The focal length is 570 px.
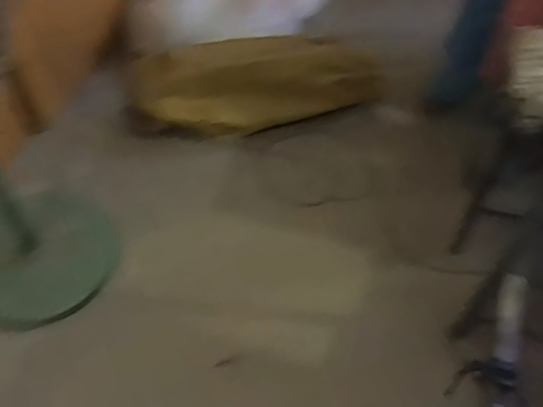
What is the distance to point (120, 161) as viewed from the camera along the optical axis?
1.81 m

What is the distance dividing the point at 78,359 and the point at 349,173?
98.2 cm

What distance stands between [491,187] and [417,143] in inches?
9.79

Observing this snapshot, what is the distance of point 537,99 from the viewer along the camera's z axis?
1126 millimetres

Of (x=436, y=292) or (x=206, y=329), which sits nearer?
(x=436, y=292)

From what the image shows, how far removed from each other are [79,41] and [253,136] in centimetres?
74.5

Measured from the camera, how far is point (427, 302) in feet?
5.21

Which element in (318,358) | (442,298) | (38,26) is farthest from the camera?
(38,26)

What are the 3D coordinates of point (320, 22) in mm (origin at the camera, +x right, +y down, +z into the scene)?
(164, -610, 1917)

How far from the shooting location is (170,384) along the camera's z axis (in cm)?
175.7

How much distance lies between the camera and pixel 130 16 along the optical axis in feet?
6.87

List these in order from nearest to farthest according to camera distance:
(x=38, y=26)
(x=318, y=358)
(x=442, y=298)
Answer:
(x=442, y=298) → (x=318, y=358) → (x=38, y=26)

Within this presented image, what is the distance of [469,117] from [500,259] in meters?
0.45

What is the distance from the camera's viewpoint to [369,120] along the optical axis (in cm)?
167.7

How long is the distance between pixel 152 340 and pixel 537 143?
1220mm

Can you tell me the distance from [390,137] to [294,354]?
71.5 centimetres

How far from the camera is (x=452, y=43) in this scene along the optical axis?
5.090ft

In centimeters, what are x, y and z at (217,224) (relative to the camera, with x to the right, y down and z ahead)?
(-17.2, 6.8, 181.2)

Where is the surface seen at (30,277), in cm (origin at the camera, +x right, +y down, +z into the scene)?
(-70.3, 21.7, 166.1)

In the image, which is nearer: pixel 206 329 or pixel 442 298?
pixel 442 298

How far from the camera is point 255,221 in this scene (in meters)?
1.79

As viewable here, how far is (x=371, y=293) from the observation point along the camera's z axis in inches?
65.84
